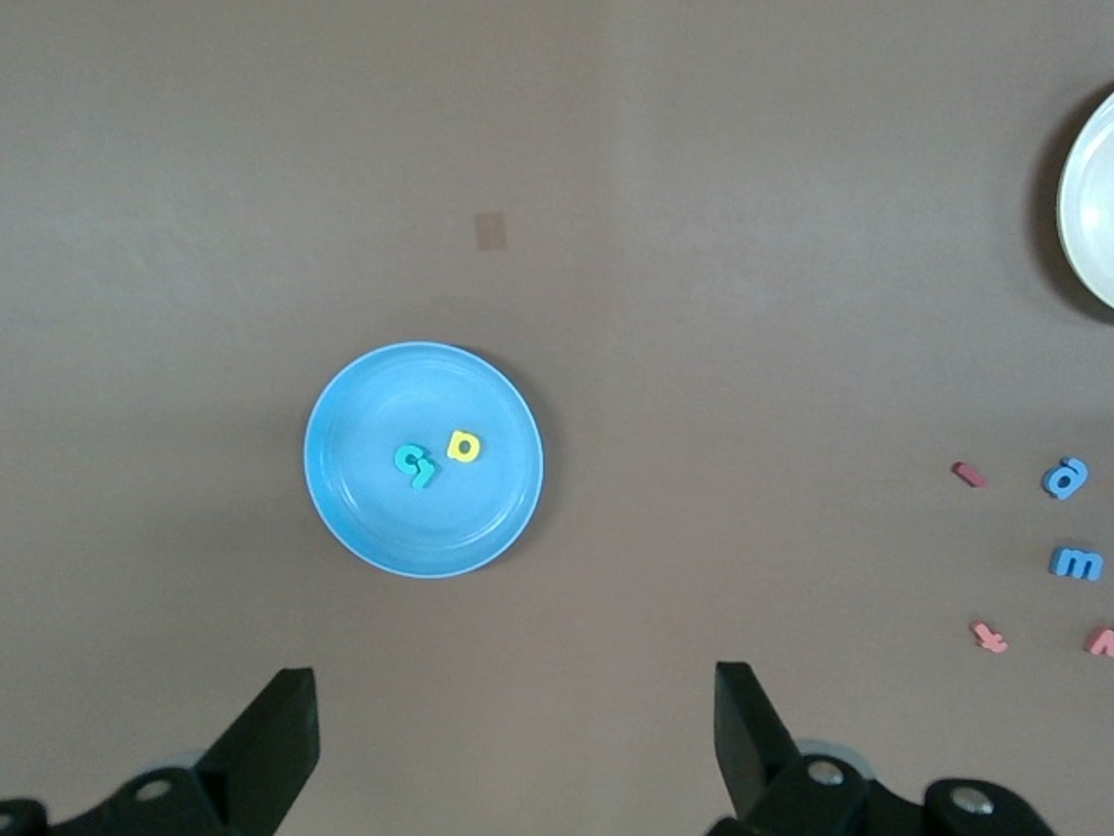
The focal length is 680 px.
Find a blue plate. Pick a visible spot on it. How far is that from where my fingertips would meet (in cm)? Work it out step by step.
Where the fingertips would meet: pixel (520, 680), depth: about 16.4 cm
Blue plate: pixel (423, 512), depth: about 58.2 cm
Forward = object depth - fingertip depth = 58.2 - 16.4 = 41.8 cm
Right of the fingertips: about -10.9 cm
Down from the fingertips: about 1.3 cm
Total distance = sqrt(forward^2 + right^2 + down^2) = sqrt(41.8^2 + (-10.9)^2 + 1.3^2) = 43.2 cm
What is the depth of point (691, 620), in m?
0.597
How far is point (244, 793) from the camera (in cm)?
11.6
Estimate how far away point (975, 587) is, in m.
0.585
